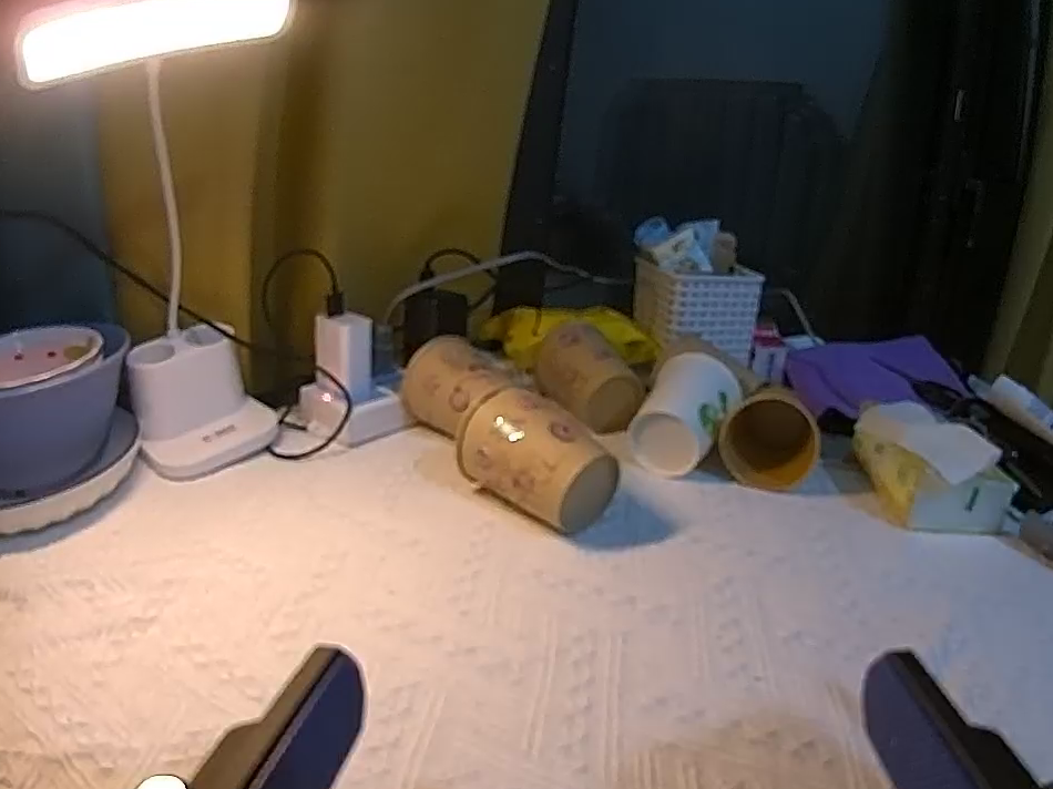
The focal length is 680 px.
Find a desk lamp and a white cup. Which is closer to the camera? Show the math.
Desk lamp: pixel (197, 417), depth ≈ 42.8 cm
White cup: pixel (696, 392), depth ≈ 48.1 cm
Comparison: 42.8 < 48.1
Closer to the camera: desk lamp
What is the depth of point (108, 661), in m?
0.243
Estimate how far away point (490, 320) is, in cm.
60.8
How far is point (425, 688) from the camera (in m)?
0.278
